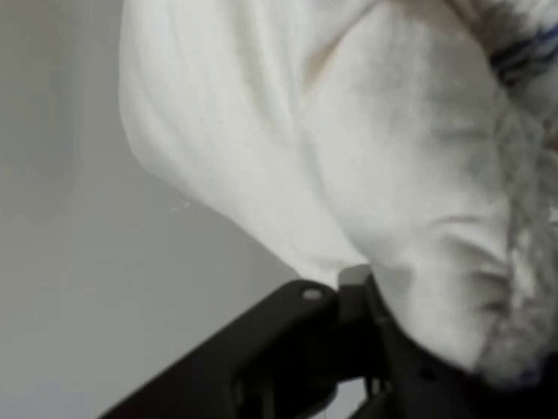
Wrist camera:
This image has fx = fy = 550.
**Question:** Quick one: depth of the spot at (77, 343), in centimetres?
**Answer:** about 54.7 centimetres

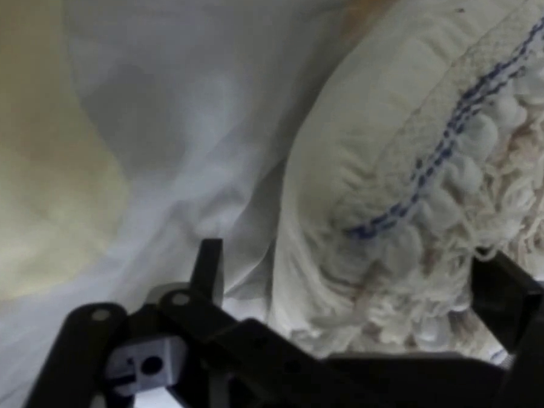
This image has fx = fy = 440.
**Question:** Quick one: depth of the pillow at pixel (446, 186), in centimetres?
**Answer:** about 13.2 centimetres

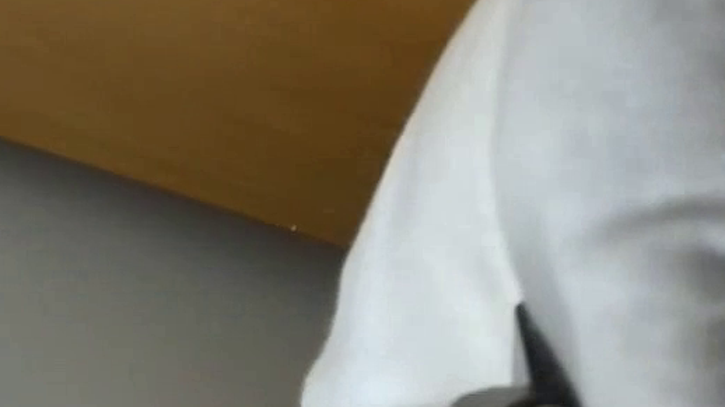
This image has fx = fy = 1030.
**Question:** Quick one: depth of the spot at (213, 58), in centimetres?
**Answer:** about 45.9 centimetres

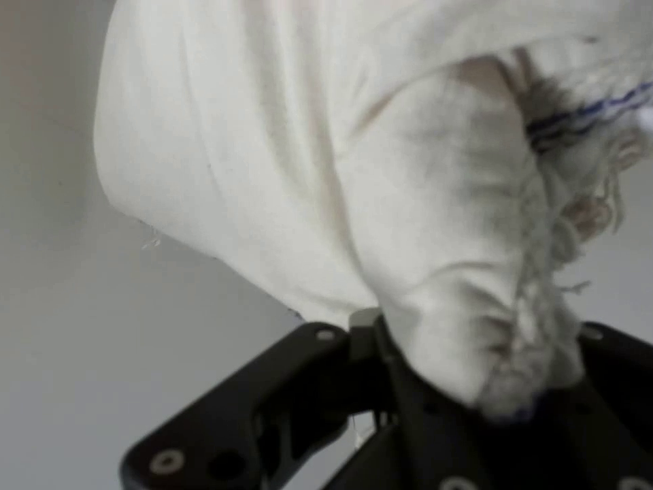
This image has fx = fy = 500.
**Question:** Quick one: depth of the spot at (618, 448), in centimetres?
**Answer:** about 7.5 centimetres

